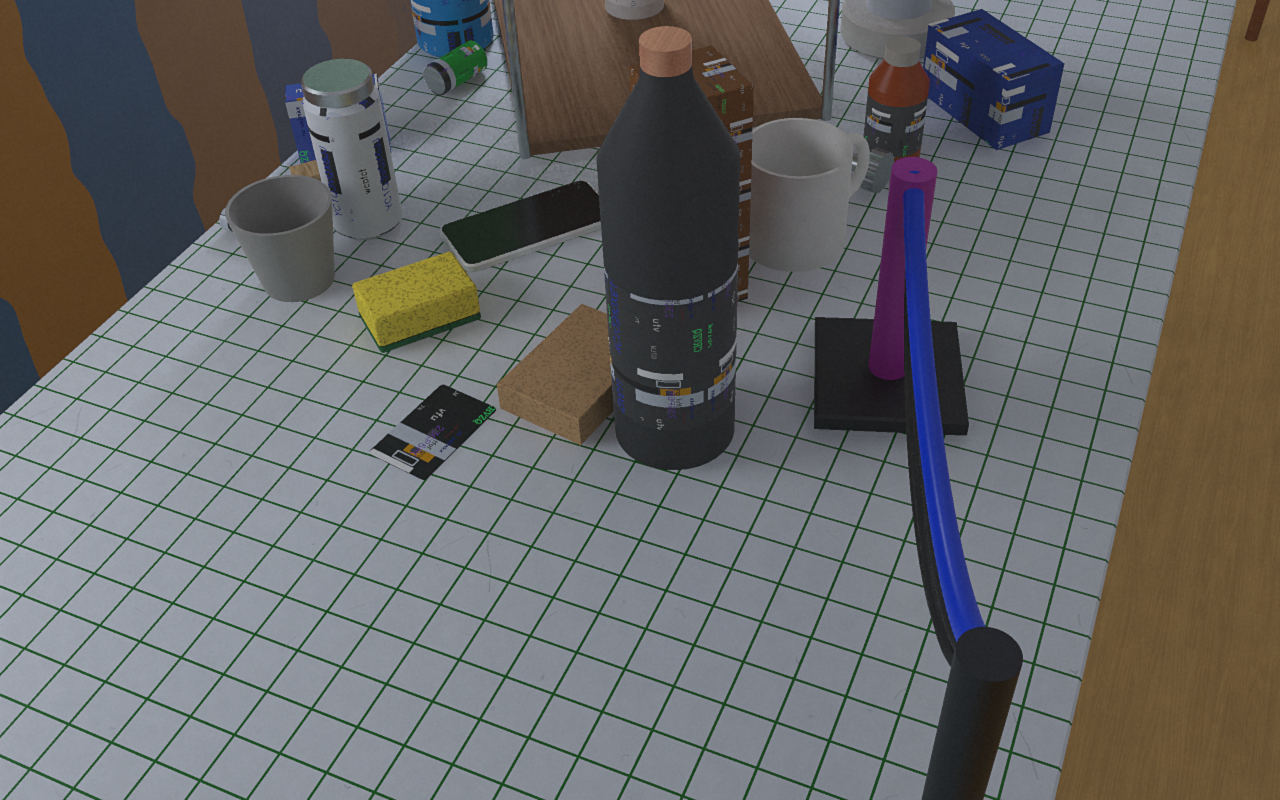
From the lens, the sponge at pixel (416, 301) is about 1.01 m away.
The scene depth at the spot at pixel (702, 363) is 0.85 m.
In this image, the depth of the cup at pixel (291, 252) is roughly 1.03 m.
Between the spot at pixel (904, 11) and the bottle at pixel (897, 100), the more distant from the lens is the spot at pixel (904, 11).
Between the spot at pixel (904, 432) and the spot at pixel (550, 76), the one closer to the camera is the spot at pixel (904, 432).
Going straight from the spot at pixel (1207, 560) to the spot at pixel (550, 76) covers 1.22 m.
